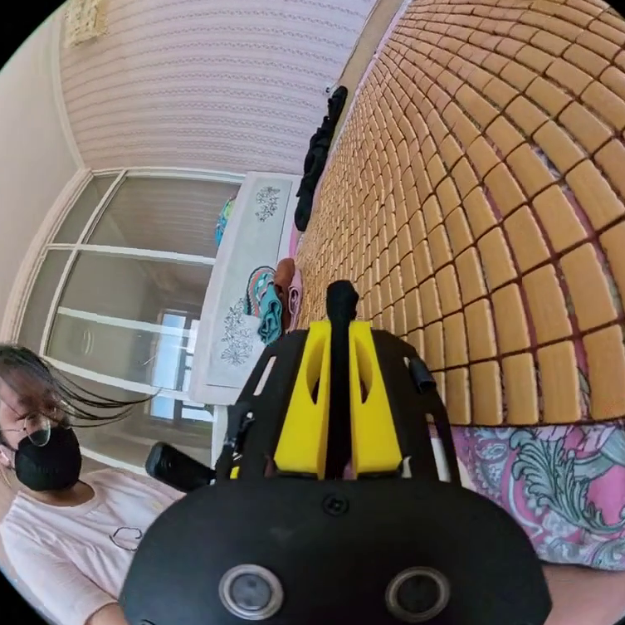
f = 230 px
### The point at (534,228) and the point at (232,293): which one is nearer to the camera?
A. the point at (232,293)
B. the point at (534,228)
B

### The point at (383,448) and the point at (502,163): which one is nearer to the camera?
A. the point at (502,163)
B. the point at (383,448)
B

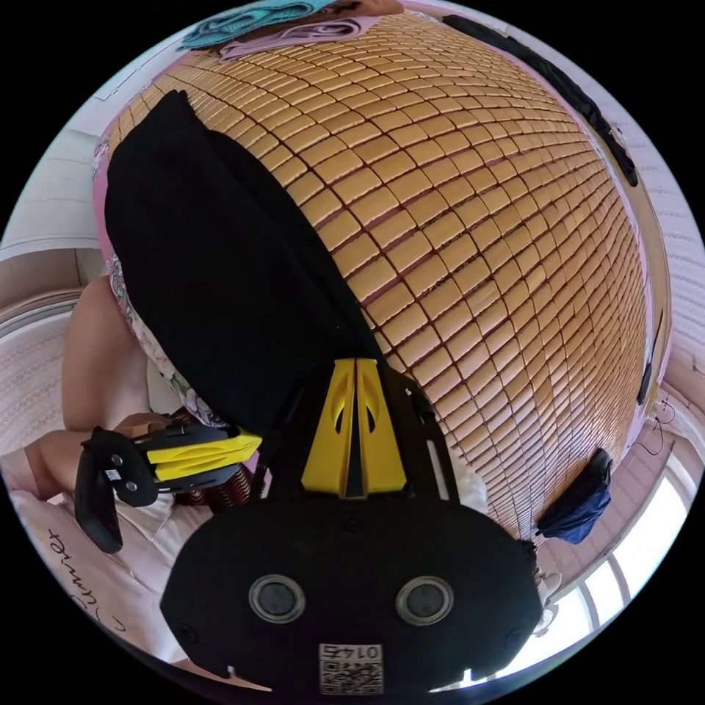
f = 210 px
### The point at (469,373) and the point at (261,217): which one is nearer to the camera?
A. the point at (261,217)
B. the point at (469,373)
A

